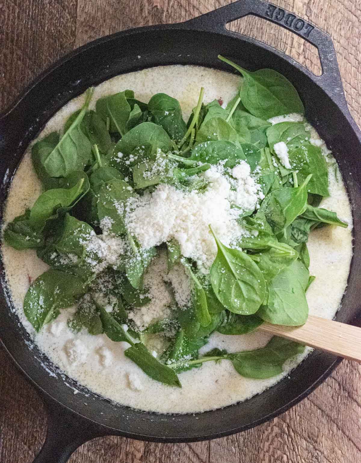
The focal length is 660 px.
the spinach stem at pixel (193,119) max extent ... 0.05m.
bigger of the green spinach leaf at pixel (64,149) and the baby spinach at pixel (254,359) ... The baby spinach.
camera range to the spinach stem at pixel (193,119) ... 0.52m.
